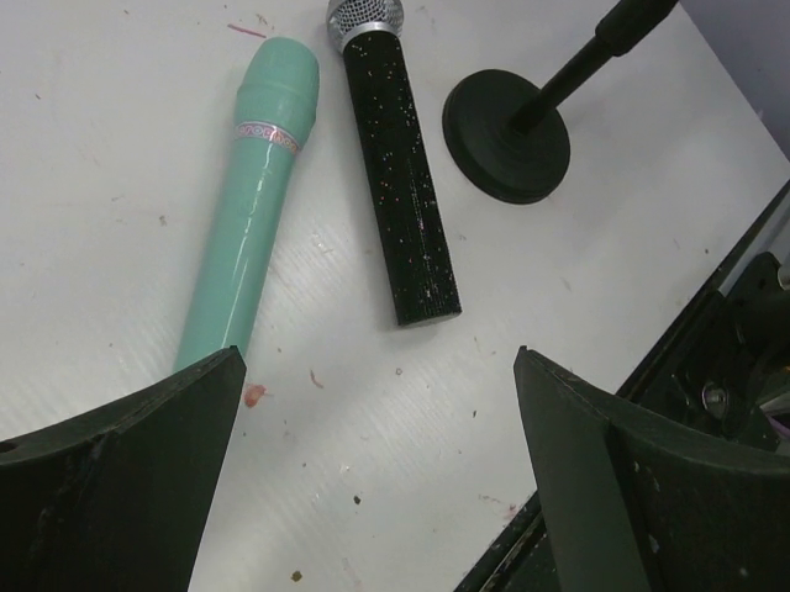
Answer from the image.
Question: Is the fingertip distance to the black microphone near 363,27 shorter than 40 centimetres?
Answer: yes

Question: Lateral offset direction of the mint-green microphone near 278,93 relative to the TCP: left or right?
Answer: From what I can see, left.

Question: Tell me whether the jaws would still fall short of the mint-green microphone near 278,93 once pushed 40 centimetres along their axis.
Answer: no

